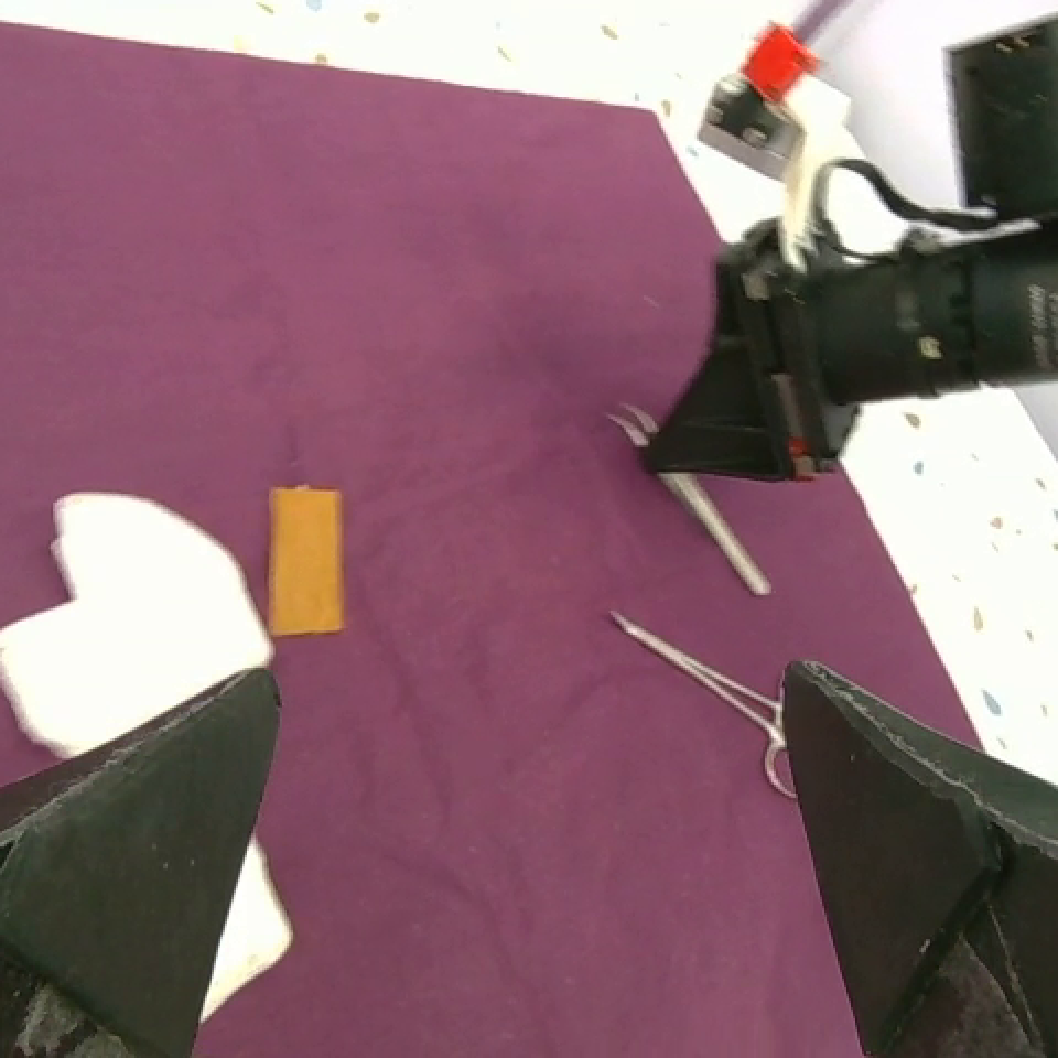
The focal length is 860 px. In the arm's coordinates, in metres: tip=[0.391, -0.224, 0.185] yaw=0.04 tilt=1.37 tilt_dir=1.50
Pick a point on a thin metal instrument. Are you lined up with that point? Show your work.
Thin metal instrument: pixel (635, 424)
Spot straight below the gripper: (307, 831)
Offset right in the picture ≈ 0.135 m
Offset up in the picture ≈ 0.208 m
Picture right, in the arm's axes = (cos(yaw), sin(yaw)) = (cos(0.04), sin(0.04)) = (0.999, 0.040)
Picture up, in the arm's axes = (-sin(yaw), cos(yaw)) = (-0.040, 0.999)
Move = offset right × picture right + offset up × picture up = 0.135 × (0.999, 0.040) + 0.208 × (-0.040, 0.999) = (0.127, 0.213) m
Target = tip + move = (0.391, -0.224) + (0.127, 0.213) = (0.518, -0.011) m
Length of the move = √(0.127² + 0.213²) = 0.248 m
Lined up (within 0.02 m)? 0.248 ≥ 0.02, so no
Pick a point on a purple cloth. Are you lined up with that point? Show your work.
Purple cloth: pixel (195, 281)
Spot straight below the gripper: (307, 831)
Offset right in the picture ≈ -0.075 m
Offset up in the picture ≈ 0.205 m
Picture right, in the arm's axes = (cos(yaw), sin(yaw)) = (cos(0.04), sin(0.04)) = (0.999, 0.040)
Picture up, in the arm's axes = (-sin(yaw), cos(yaw)) = (-0.040, 0.999)
Move = offset right × picture right + offset up × picture up = -0.075 × (0.999, 0.040) + 0.205 × (-0.040, 0.999) = (-0.083, 0.202) m
Target = tip + move = (0.391, -0.224) + (-0.083, 0.202) = (0.308, -0.022) m
Length of the move = √((-0.083)² + 0.202²) = 0.218 m
Lined up (within 0.02 m)? 0.218 ≥ 0.02, so no
